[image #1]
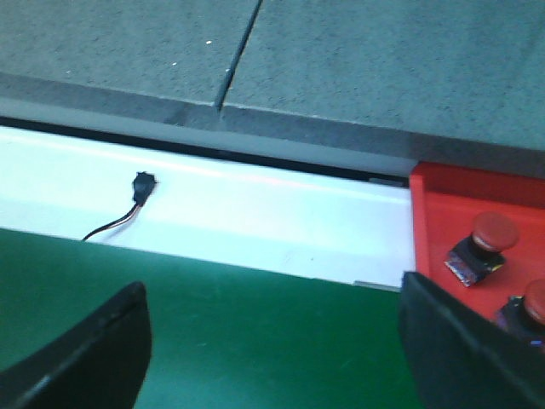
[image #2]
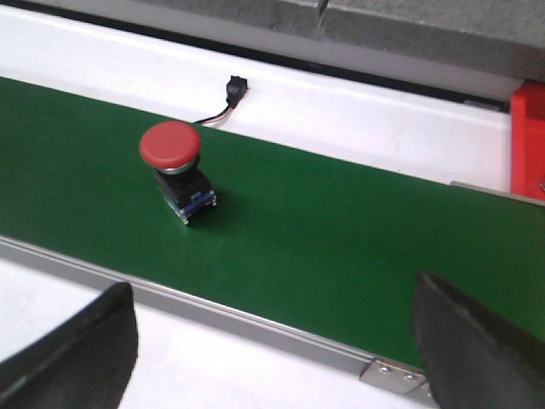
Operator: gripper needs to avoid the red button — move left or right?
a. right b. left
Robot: a. right
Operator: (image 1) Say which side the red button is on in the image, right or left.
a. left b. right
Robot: b. right
